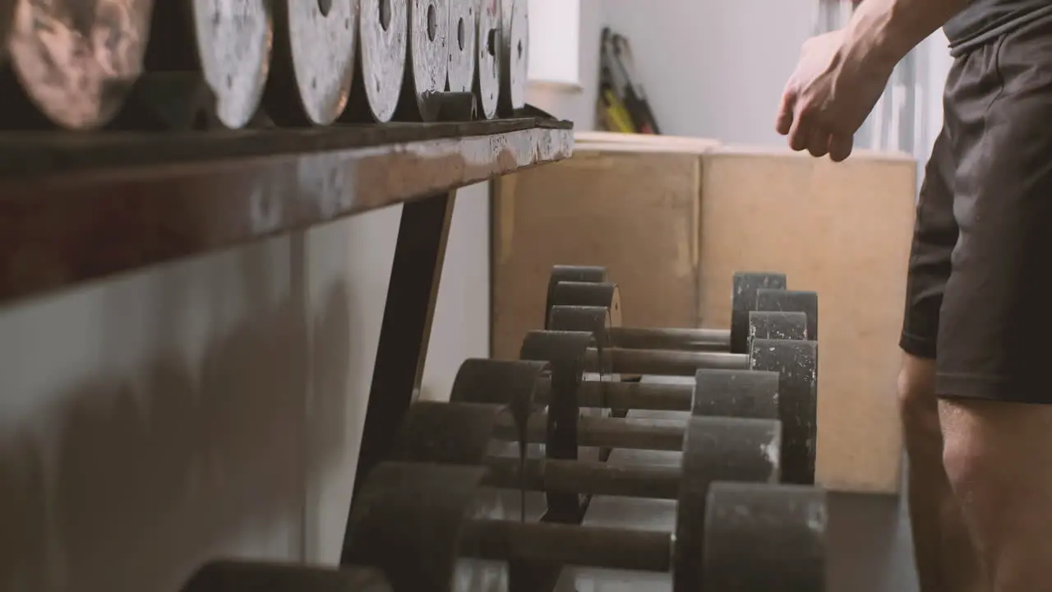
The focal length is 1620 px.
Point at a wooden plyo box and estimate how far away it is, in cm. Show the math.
Location: (718, 236)
Endpoints: (504, 179), (898, 321)
Size in pixels = sqrt((898 - 504)**2 + (321 - 179)**2) = 419 px
Actual size ~ 84.7 cm
Distance from the camera = focal length * actual size / size in pixels = 1620 * 84.7 / 419 = 327.5 cm
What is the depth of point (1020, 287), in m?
1.868
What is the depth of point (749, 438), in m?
1.626
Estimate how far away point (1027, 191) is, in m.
1.861
